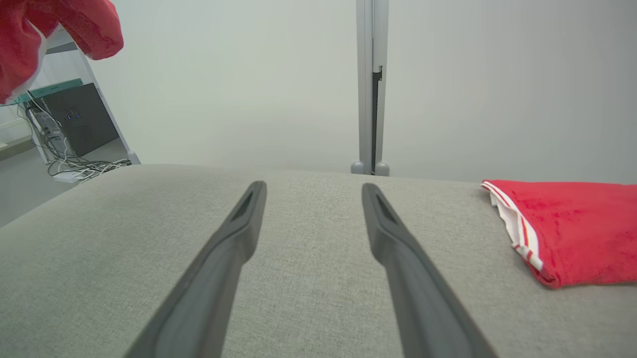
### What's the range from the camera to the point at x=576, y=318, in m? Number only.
0.182

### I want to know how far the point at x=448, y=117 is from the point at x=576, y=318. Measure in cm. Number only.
48.5

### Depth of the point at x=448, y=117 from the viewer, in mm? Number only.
580

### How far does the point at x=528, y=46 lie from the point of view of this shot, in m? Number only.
0.466

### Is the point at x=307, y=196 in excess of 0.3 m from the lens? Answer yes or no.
yes

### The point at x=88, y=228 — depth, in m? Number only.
0.354

